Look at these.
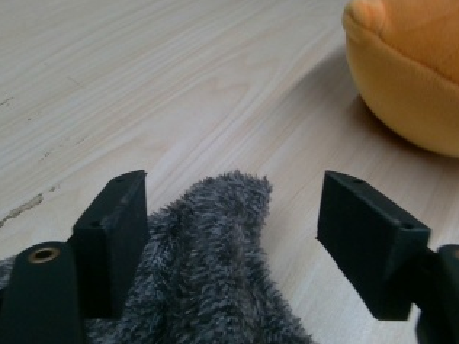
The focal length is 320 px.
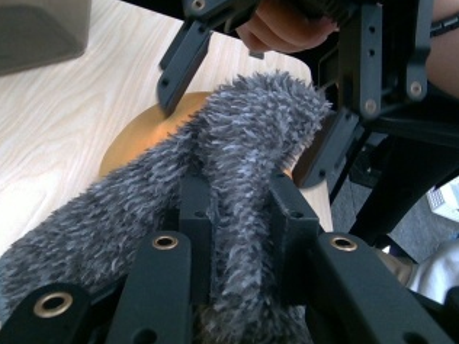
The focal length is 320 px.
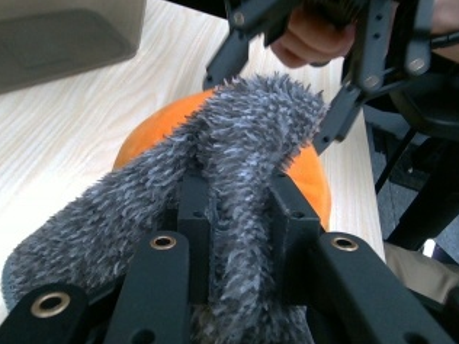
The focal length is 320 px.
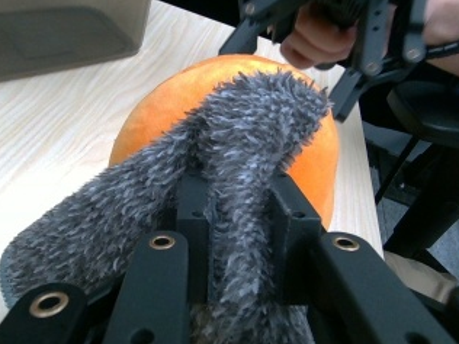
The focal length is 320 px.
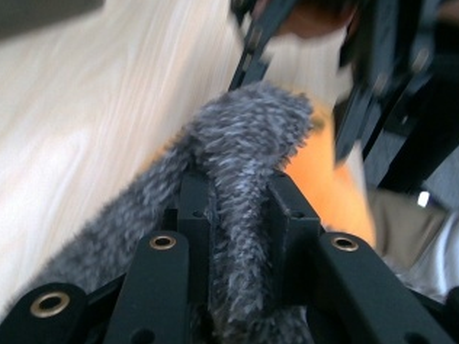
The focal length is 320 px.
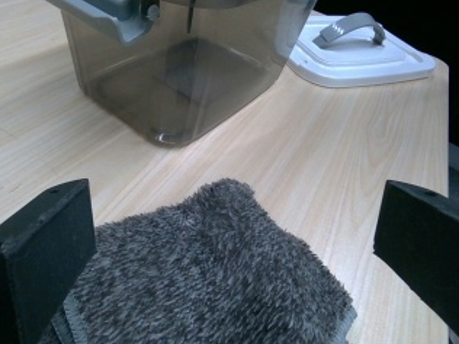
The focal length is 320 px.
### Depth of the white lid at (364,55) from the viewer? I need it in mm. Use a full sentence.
From the lens, the white lid at (364,55) is about 431mm away.

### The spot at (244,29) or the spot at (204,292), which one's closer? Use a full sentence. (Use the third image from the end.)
Looking at the spot at (204,292) and the spot at (244,29), the camera sits closer to the spot at (204,292).

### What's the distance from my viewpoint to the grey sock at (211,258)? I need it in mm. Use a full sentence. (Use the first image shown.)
By my estimate, the grey sock at (211,258) is 110mm from the camera.

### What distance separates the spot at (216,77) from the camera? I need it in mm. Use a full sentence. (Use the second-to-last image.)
The image puts the spot at (216,77) at a depth of 305mm.

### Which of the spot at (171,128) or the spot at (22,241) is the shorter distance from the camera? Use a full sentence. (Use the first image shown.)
For the spot at (171,128) versus the spot at (22,241), closer to the camera is the spot at (22,241).

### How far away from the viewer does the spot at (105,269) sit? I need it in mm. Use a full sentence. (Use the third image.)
Measured from the camera, the spot at (105,269) is 94mm away.

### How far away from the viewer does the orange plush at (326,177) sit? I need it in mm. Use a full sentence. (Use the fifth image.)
Relative to the camera, the orange plush at (326,177) sits at a depth of 124mm.

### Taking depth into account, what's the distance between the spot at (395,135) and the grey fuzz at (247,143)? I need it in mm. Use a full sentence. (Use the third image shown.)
A straight line from the spot at (395,135) to the grey fuzz at (247,143) would be 1662mm long.

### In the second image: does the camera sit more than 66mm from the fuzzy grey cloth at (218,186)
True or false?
true

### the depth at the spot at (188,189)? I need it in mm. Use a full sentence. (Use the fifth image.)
The distance from the camera to the spot at (188,189) is 88mm.

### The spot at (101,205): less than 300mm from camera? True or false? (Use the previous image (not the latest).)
true

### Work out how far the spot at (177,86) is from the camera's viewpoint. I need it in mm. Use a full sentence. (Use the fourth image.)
The spot at (177,86) lies at roughly 139mm from the camera.

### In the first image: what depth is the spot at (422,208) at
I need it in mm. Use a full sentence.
Seen from the camera, the spot at (422,208) lies at a depth of 174mm.

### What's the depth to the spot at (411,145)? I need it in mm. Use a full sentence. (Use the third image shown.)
The distance from the camera to the spot at (411,145) comes out to 1469mm.

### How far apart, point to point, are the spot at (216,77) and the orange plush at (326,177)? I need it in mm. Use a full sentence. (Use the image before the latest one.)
distance from the spot at (216,77) to the orange plush at (326,177) is roughly 210mm

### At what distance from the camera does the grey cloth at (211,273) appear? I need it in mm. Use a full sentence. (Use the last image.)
The distance between the lens and the grey cloth at (211,273) is 158mm.

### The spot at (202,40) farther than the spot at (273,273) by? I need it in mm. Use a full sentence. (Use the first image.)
From the viewpoint, the spot at (202,40) is farther than the spot at (273,273) by approximately 109mm.

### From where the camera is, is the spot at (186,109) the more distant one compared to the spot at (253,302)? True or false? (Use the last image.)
true

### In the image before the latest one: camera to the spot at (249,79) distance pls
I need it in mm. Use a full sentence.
The depth of the spot at (249,79) is 152mm.

